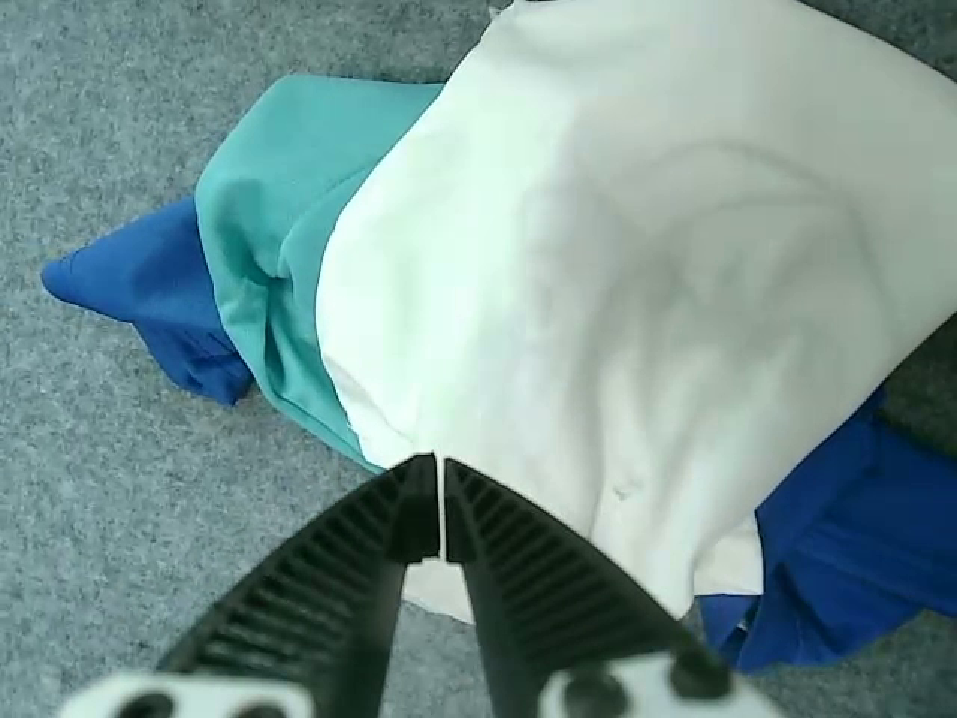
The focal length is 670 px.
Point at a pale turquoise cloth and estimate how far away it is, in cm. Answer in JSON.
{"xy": [277, 183], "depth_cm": 21.7}
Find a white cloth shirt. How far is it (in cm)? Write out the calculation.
Pixel: (655, 240)
Endpoints: (403, 139), (881, 380)
Span in pixels = sqrt((881 - 403)**2 + (380 - 139)**2) = 535 px
Real span ~ 16.5 cm
Distance from the camera = focal length * real span / span in pixels = 670 * 16.5 / 535 = 20.7 cm
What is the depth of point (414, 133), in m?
0.209
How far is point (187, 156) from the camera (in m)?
0.291
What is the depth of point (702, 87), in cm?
18.6
